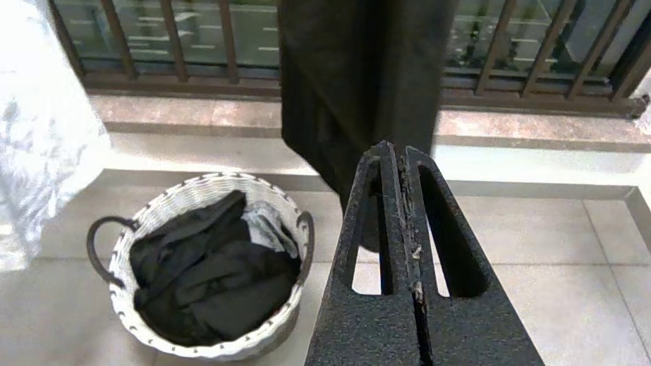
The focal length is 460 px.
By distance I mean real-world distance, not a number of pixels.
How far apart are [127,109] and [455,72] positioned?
0.84 meters

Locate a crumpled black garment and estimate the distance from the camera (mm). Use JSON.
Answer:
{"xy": [208, 276], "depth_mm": 863}

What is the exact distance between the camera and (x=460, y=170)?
4.281 feet

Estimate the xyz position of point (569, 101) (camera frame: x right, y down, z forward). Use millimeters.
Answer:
(644, -214, 1156)

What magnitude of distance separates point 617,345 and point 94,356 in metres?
1.24

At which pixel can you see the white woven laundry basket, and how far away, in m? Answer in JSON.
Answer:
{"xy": [201, 187], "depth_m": 0.977}

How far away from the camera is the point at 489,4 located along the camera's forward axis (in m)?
1.03

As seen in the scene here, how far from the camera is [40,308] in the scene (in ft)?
3.79

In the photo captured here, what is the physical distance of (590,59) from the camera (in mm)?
1102

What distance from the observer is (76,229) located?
4.210 ft

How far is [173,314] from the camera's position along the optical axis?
0.86 m

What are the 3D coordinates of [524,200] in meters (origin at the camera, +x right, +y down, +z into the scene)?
(0.611, 0.054, 1.365)

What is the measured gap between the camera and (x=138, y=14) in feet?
3.50

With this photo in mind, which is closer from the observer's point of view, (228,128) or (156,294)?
(156,294)

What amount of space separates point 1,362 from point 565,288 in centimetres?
137.4

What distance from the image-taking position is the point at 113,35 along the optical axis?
3.676ft

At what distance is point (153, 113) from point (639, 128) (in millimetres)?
1268

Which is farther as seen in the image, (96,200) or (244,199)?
(96,200)
